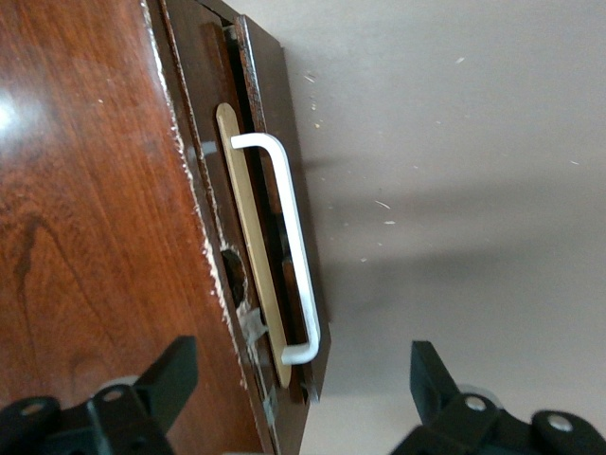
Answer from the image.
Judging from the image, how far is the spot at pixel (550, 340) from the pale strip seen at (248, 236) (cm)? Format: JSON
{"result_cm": 36.1}
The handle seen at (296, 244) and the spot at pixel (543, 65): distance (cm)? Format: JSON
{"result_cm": 27.8}
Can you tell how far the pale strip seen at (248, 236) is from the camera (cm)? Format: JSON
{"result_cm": 23.0}
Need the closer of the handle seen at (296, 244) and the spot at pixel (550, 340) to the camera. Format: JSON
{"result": "handle seen at (296, 244)"}
